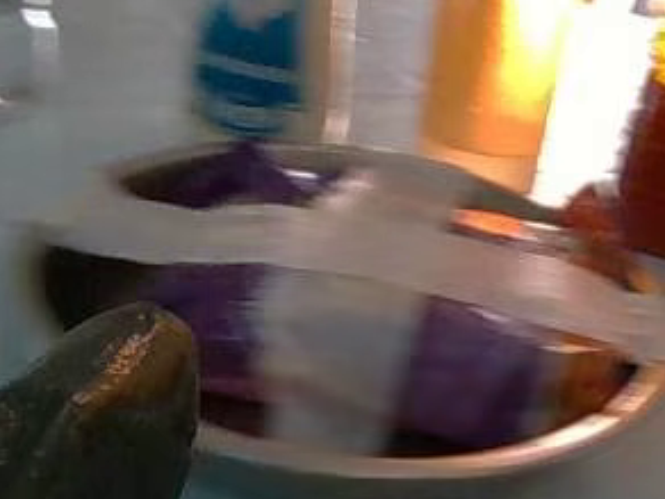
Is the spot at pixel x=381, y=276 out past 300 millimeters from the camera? no
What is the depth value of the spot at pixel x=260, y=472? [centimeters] 17.1 centimeters
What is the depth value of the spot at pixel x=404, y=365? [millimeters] 190 millimeters
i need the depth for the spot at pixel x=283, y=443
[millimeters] 185 millimeters
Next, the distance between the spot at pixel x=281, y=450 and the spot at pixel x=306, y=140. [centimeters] 18.8 centimeters
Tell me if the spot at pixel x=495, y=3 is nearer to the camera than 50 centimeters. yes
